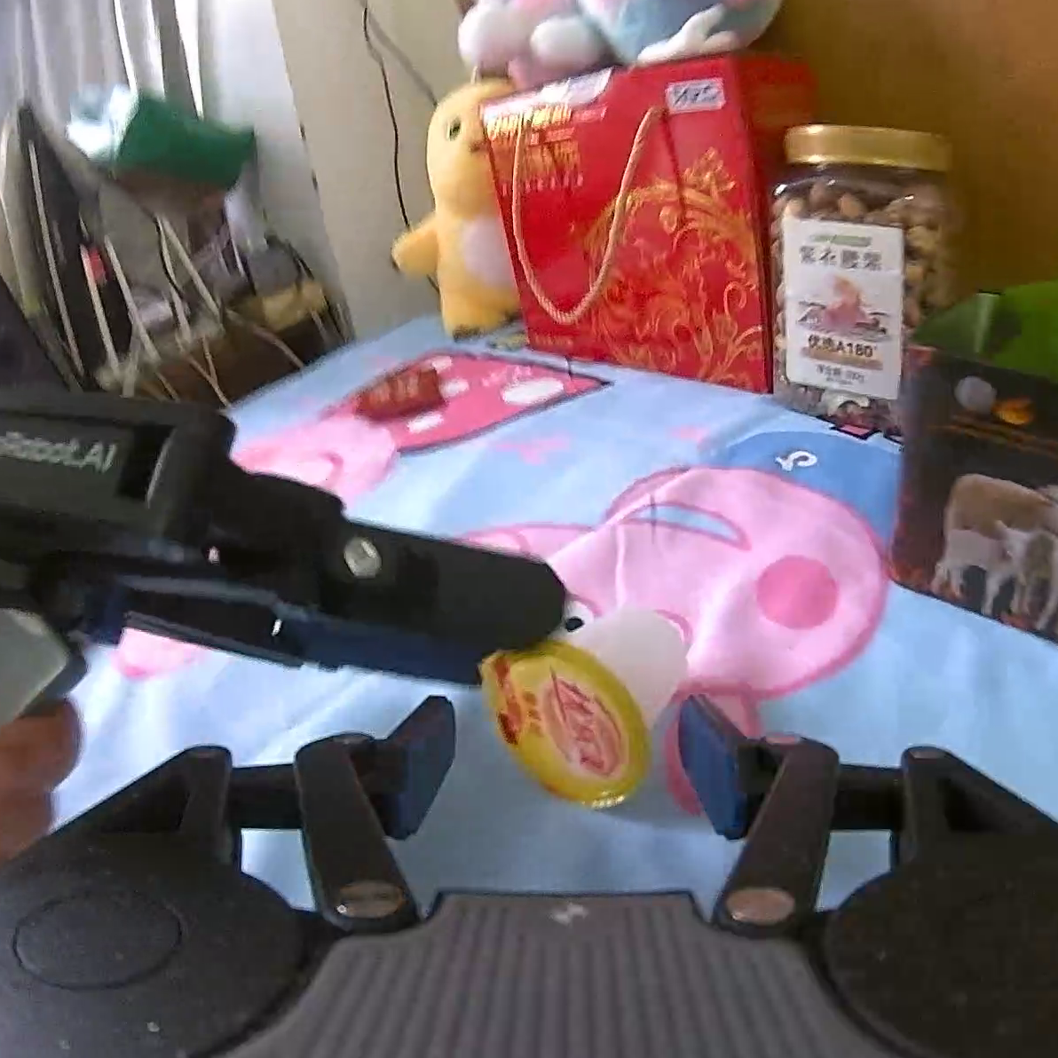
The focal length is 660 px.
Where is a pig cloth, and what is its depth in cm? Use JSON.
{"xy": [760, 481], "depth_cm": 27.6}
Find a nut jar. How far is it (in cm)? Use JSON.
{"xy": [857, 268], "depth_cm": 27.2}
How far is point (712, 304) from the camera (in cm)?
35.8
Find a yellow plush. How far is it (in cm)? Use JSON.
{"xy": [462, 215], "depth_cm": 47.5}
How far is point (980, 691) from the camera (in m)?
0.162
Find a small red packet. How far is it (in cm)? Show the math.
Pixel: (405, 397)
Endpoints: (354, 411), (440, 380)
Size in the image = sqrt((440 - 354)^2 + (411 - 380)^2) = 91 px
Actual size: about 6.4 cm
Depth = focal length * actual size / size in the image = 660 * 6.4 / 91 = 46.4 cm
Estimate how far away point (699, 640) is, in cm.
20.5
